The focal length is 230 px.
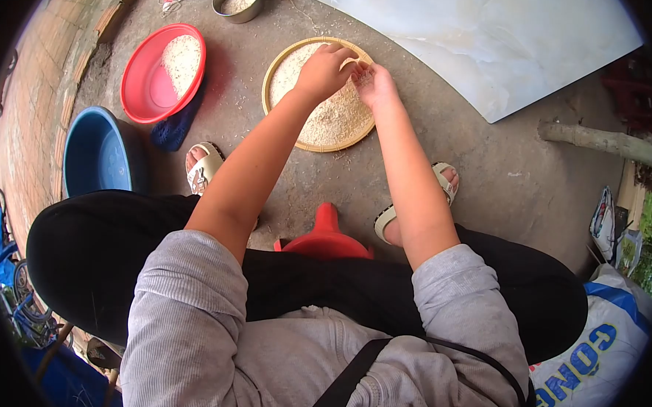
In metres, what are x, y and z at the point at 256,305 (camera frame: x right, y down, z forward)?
(-0.090, 0.134, 0.265)

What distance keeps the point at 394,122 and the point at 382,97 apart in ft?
0.198

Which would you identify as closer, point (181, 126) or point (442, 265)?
point (442, 265)

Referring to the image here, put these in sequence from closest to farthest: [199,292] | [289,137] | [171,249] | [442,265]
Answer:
[199,292]
[171,249]
[442,265]
[289,137]

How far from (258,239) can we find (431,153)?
0.501 meters

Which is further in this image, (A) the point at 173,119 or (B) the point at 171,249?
(A) the point at 173,119

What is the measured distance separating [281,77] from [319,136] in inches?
6.62

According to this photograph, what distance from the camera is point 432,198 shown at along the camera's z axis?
11.40 inches

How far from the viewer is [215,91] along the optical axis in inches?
18.18

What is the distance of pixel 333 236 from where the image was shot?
444mm

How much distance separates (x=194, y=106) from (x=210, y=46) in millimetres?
165

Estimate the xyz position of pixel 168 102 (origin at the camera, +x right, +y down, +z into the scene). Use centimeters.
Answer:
(-40.9, -25.4, 43.6)

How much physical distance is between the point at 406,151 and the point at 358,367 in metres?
0.290

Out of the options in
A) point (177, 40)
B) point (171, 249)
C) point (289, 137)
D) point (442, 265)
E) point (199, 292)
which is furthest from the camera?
point (177, 40)

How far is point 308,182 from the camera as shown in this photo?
1.763 feet

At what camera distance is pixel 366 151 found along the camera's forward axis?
0.520m

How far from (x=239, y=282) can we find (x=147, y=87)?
60.8cm

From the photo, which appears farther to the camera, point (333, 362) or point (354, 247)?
point (354, 247)

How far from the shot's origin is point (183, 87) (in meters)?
0.425

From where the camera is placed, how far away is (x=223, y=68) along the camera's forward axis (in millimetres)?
445

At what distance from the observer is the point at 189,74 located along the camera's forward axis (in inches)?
16.02

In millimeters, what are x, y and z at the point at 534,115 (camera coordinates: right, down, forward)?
(674, -278, 454)

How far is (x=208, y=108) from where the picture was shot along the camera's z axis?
0.473m
